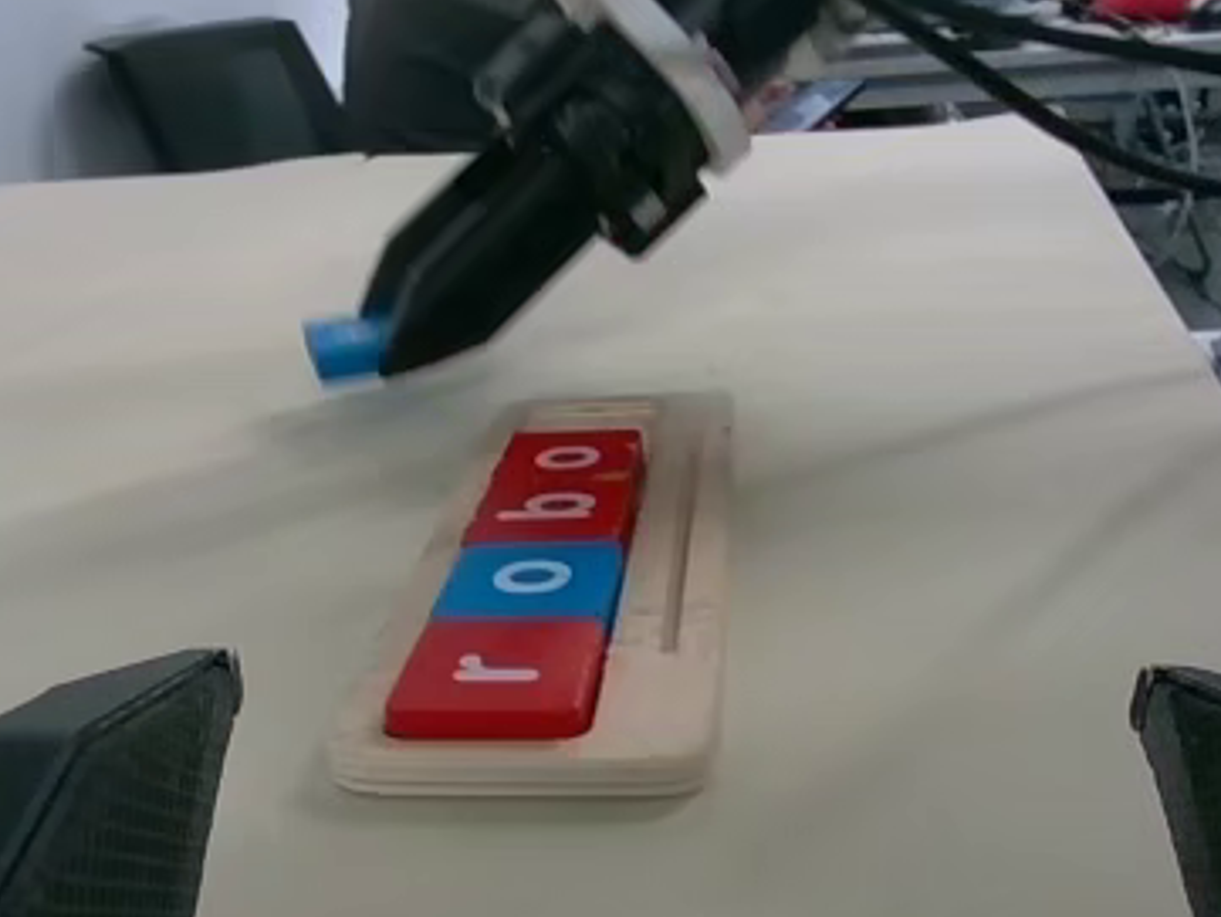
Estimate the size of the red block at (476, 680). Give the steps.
True size ≈ 3.5 cm
Opposite edges: (400, 680), (600, 680)
Apparent size = 600 − 400 = 200 px
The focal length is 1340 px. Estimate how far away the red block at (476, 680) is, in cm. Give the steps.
Depth = focal length × true size / apparent size = 1340 × 3.5 / 200 = 23.4 cm
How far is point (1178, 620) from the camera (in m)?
0.256
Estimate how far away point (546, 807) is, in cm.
22.4
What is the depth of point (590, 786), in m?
0.222
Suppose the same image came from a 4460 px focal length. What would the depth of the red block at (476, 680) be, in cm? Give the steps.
Depth = focal length × true size / apparent size = 4460 × 3.5 / 200 = 78.0 cm
